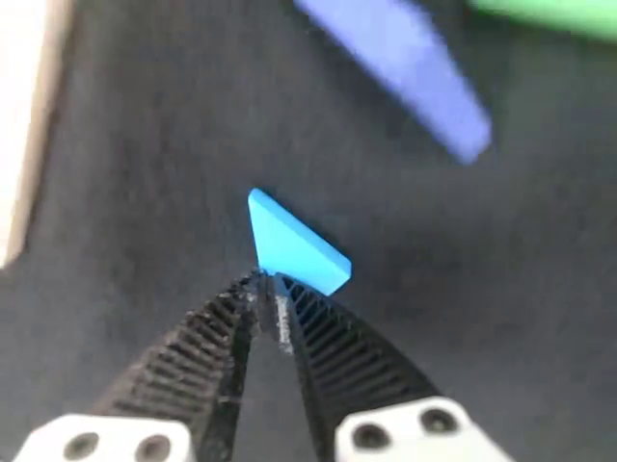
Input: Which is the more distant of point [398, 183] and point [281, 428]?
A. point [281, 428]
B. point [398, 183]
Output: A. point [281, 428]
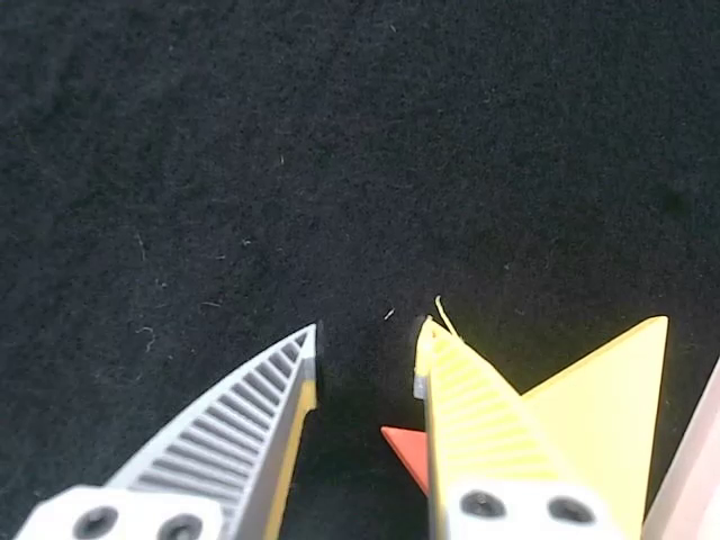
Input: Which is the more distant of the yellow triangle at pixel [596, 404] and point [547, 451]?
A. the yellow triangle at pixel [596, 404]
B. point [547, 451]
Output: A. the yellow triangle at pixel [596, 404]
